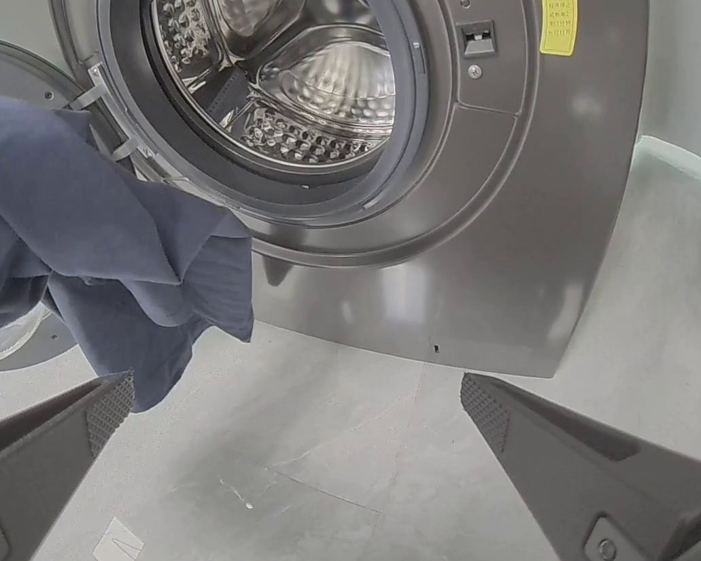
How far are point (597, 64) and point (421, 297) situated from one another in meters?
0.289

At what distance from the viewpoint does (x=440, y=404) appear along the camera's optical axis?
0.520 m

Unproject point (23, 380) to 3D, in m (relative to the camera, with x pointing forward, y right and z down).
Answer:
(0.664, -0.791, 0.305)

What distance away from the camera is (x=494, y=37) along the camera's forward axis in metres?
0.166

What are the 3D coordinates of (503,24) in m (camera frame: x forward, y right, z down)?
(0.158, 0.091, -0.134)

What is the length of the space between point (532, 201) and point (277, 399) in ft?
1.617

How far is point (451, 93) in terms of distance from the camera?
0.207 m

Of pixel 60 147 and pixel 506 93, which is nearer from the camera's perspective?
pixel 60 147

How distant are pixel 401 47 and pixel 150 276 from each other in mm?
202

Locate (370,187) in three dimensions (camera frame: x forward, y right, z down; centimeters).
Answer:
(29.5, 1.9, -7.8)

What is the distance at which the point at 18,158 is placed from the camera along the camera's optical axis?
103 millimetres

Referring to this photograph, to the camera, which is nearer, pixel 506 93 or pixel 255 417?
pixel 506 93

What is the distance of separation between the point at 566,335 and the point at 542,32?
328mm

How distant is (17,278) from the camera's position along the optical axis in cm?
12.5

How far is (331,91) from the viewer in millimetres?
526

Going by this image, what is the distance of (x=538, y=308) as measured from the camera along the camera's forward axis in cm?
35.3

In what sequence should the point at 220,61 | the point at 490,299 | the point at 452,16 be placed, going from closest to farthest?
the point at 452,16, the point at 490,299, the point at 220,61

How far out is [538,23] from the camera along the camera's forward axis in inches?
5.84

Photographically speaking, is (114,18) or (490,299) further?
(490,299)

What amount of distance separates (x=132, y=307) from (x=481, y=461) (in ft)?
1.512

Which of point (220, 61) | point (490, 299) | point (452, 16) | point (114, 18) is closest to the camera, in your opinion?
point (452, 16)

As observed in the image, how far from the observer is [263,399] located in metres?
0.592

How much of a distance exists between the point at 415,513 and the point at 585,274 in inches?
13.99
